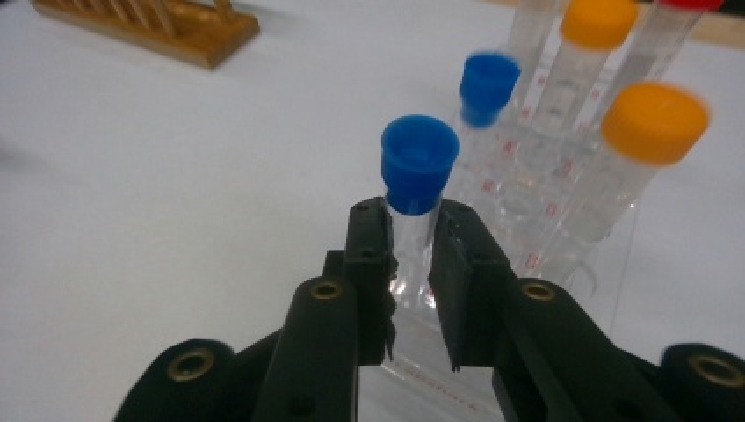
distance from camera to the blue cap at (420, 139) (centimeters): 7.1
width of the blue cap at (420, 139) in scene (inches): 0.5
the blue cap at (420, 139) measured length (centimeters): 1.9
